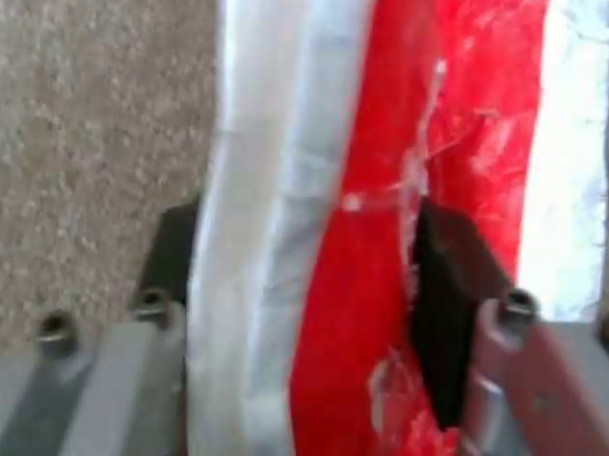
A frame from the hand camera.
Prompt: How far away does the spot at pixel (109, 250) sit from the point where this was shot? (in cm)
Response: Depth: 12.4 centimeters.

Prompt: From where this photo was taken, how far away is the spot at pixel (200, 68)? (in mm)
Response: 133 millimeters, roughly.

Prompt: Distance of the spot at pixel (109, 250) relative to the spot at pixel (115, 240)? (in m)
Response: Approximately 0.003 meters.

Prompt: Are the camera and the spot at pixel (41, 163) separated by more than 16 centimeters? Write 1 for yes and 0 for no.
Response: 0

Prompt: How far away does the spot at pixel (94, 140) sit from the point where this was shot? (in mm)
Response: Roughly 126 millimeters.

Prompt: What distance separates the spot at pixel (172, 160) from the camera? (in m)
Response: I'd say 0.129 meters.

